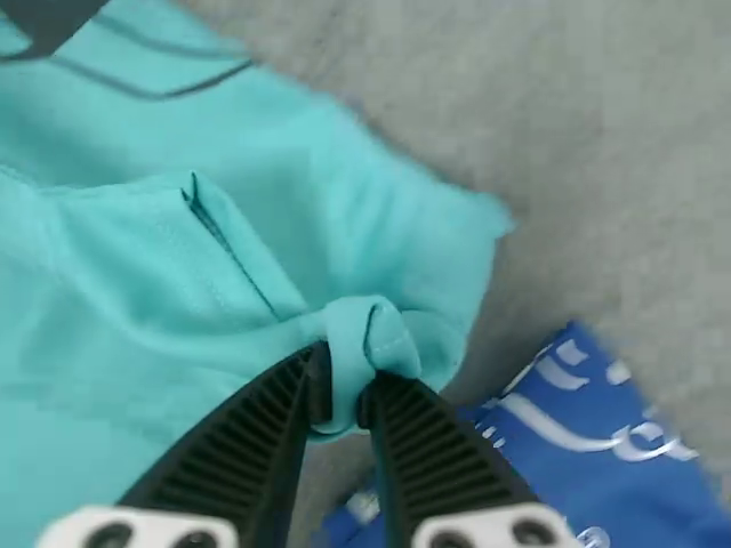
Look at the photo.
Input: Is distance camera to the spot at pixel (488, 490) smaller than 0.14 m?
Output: yes
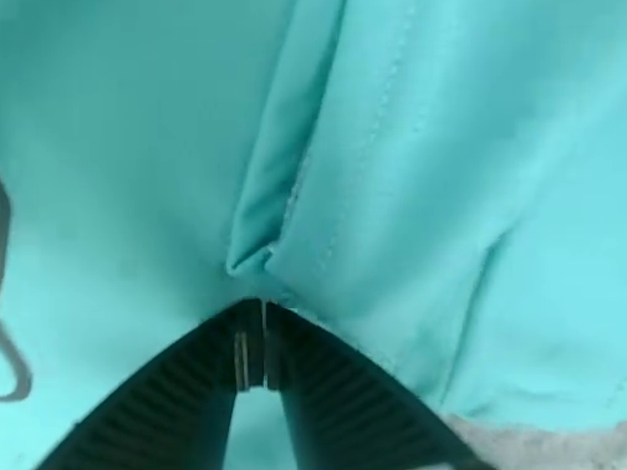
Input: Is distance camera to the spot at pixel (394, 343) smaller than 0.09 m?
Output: no
